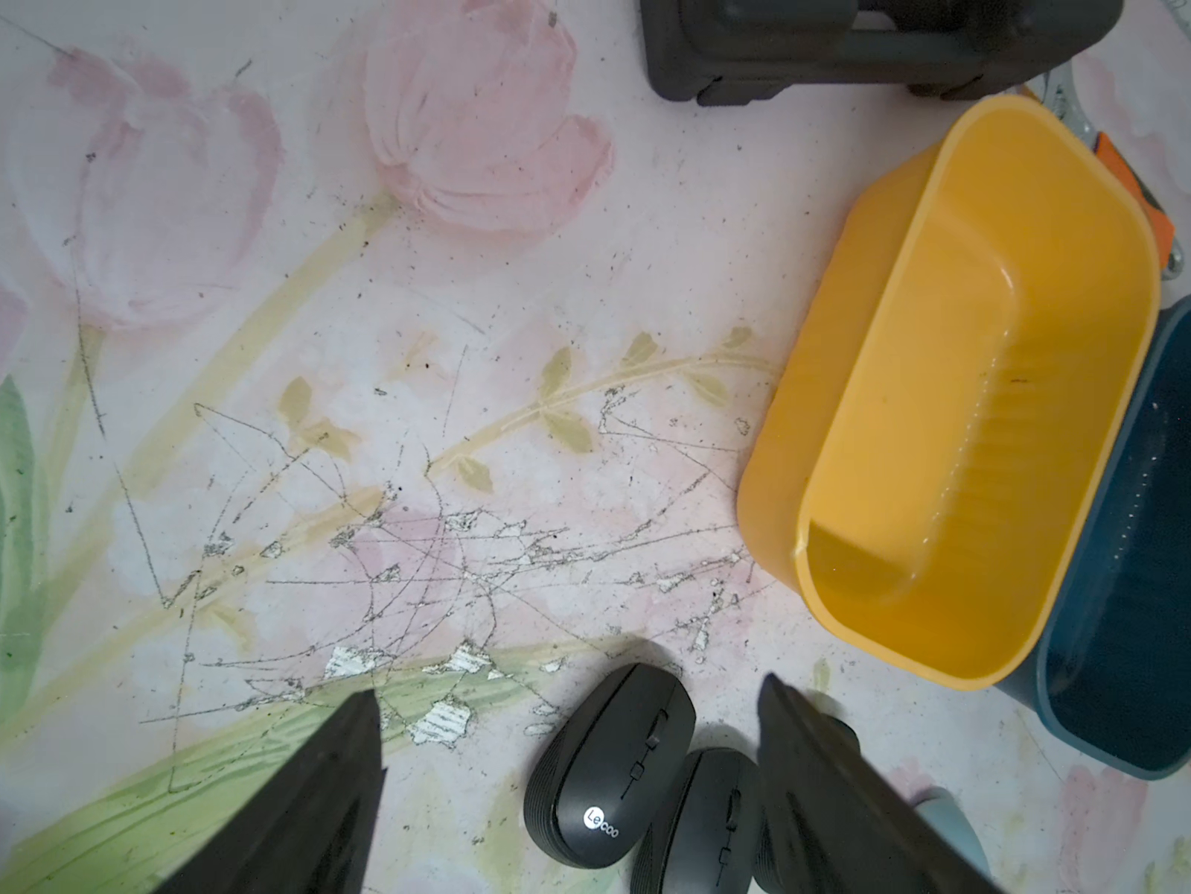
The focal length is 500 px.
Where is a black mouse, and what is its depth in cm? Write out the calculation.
Position in the image: (615, 755)
Endpoints: (556, 733), (665, 797)
Span in pixels = sqrt((665 - 556)**2 + (797 - 733)**2) = 126 px
Real span ~ 5.9 cm
Depth = focal length * real span / span in pixels = 500 * 5.9 / 126 = 23.4 cm
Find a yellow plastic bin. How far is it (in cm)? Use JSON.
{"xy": [922, 473], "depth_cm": 30.0}
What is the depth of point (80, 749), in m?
0.20
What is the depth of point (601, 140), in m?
0.24
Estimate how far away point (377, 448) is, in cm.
22.2
